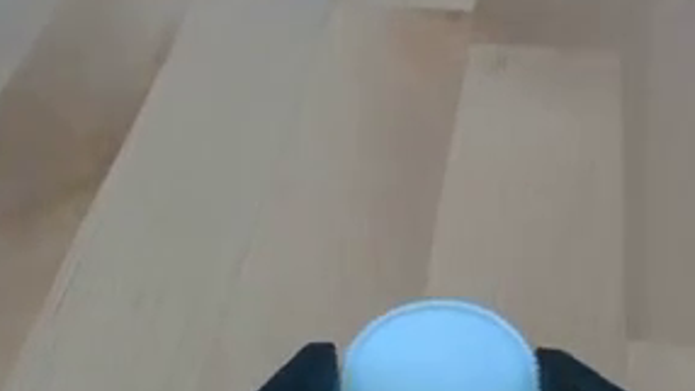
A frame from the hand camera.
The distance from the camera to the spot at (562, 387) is 9 centimeters.
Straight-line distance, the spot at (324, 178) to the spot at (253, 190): 2 centimeters.
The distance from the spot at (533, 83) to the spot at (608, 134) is 3 centimeters.
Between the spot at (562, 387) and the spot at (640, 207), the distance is 12 centimeters.
